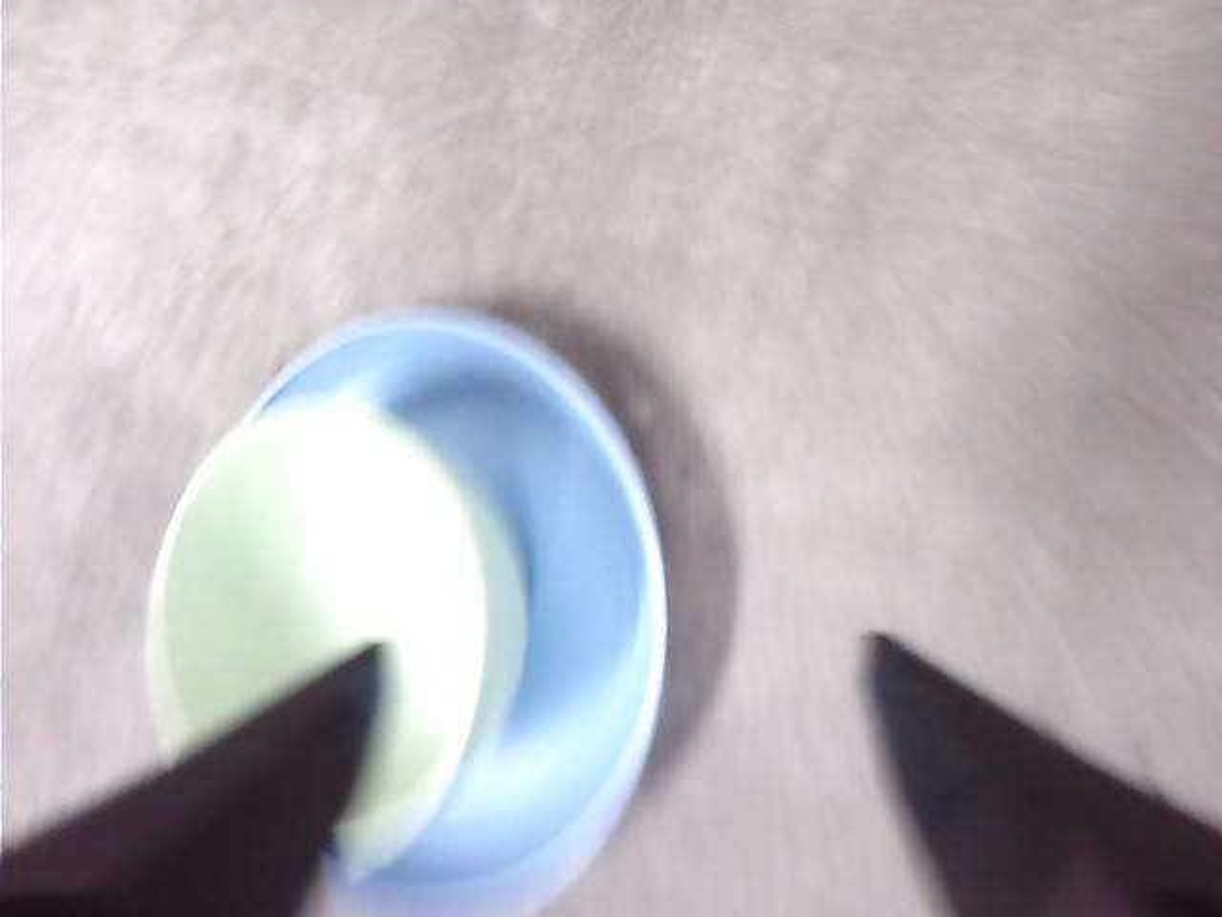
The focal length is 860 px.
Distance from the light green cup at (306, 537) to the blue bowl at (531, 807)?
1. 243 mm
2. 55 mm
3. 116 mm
3

